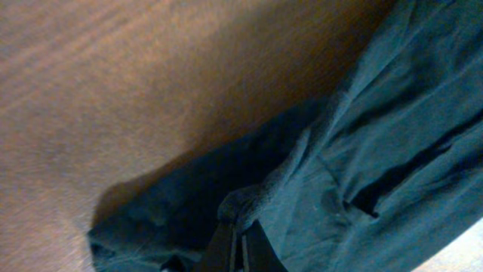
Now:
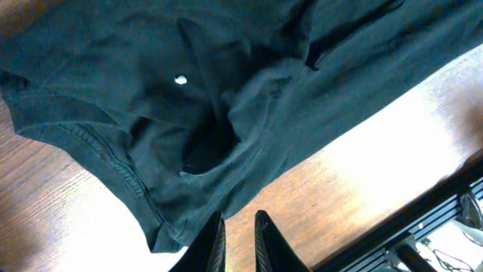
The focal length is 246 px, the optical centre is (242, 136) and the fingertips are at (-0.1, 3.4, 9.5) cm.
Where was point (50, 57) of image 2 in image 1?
[139, 231]
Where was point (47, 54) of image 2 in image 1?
[135, 229]
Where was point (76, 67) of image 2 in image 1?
[160, 239]
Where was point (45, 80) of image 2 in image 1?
[133, 252]
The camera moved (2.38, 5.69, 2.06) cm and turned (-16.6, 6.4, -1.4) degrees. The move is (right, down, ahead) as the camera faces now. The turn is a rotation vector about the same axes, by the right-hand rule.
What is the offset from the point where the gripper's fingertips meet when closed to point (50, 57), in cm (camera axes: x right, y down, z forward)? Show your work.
In image 1: (139, 231)
Lens distortion: small
Corrected for the turn = (139, 231) rotated by (16.6, -6.4, 1.4) degrees = (112, 155)
Disparity in y = 155 - 57 = 98 px
Pixels from centre = 155 - 136 = 19 px
Depth = (focal length × move down - pixels from centre × move ahead) / disparity = (246 × 5.69 - 19 × 2.06) / 98 = (1399.74 - 39.14) / 98 = 1360.6 / 98 = 13.9 cm
Right of the camera ≈ -11.0 cm
Down from the camera ≈ -4.6 cm
Offset = (right, down, depth) - fingertips = (-11.0, -4.6, 13.9) - (-0.1, 3.4, 9.5) = (-10.9, -8.0, 4.4) cm
Between the fingers? no
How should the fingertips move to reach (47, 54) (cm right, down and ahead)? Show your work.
In image 1: (135, 229)
Lens distortion: small
Corrected for the turn = (135, 229) rotated by (16.6, -6.4, 1.4) degrees = (107, 154)
Disparity in y = 154 - 54 = 100 px
Pixels from centre = 154 - 136 = 18 px
Depth = (focal length × move down - pixels from centre × move ahead) / disparity = (246 × 5.69 - 18 × 2.06) / 100 = (1399.74 - 37.08) / 100 = 1362.66 / 100 = 13.6 cm
Right of the camera = (x - centre x) × depth / focal length = (47 - 242) × 13.6 / 246 = -10.8 cm
Down from the camera = (y - centre y) × depth / focal length = (54 - 136) × 13.6 / 246 = -4.5 cm
Offset = (right, down, depth) - fingertips = (-10.8, -4.5, 13.6) - (-0.1, 3.4, 9.5) = (-10.7, -7.9, 4.1) cm
Between the fingers? no
